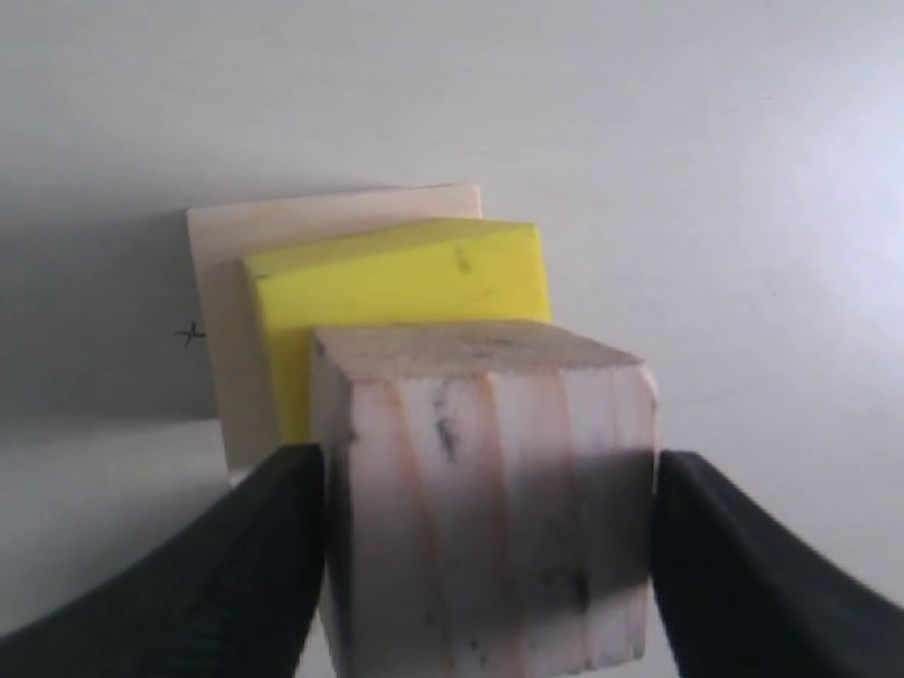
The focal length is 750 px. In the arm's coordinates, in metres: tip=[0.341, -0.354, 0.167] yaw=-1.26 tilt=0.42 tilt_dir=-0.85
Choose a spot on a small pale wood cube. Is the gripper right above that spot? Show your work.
Small pale wood cube: pixel (489, 445)
Spot straight below the gripper: (499, 504)
Offset right in the picture ≈ -0.006 m
Offset up in the picture ≈ 0.014 m
Picture right, in the arm's axes = (cos(yaw), sin(yaw)) = (cos(-1.26), sin(-1.26)) = (0.306, -0.952)
Picture up, in the arm's axes = (-sin(yaw), cos(yaw)) = (0.952, 0.306)
Move = offset right · picture right + offset up · picture up = -0.006 · (0.306, -0.952) + 0.014 · (0.952, 0.306) = (0.011, 0.010) m
Goal = tip + move = (0.341, -0.354) + (0.011, 0.010) = (0.352, -0.344) m
Length of the move = √(0.011² + 0.010²) = 0.015 m
Lined up (within 0.02 m)? 0.015 < 0.02, so yes
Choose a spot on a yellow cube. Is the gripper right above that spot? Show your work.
Yellow cube: pixel (442, 268)
Spot straight below the gripper: (499, 504)
Offset right in the picture ≈ 0.006 m (as if seen from straight overhead; perspective puts the point's pixel left of the landing spot)
Offset up in the picture ≈ 0.032 m
Picture right, in the arm's axes = (cos(yaw), sin(yaw)) = (cos(-1.26), sin(-1.26)) = (0.306, -0.952)
Picture up, in the arm's axes = (-sin(yaw), cos(yaw)) = (0.952, 0.306)
Move = offset right · picture right + offset up · picture up = 0.006 · (0.306, -0.952) + 0.032 · (0.952, 0.306) = (0.032, 0.004) m
Goal = tip + move = (0.341, -0.354) + (0.032, 0.004) = (0.373, -0.350) m
Length of the move = √(0.032² + 0.004²) = 0.032 m
Lined up (within 0.02 m)? 0.032 ≥ 0.02, so no
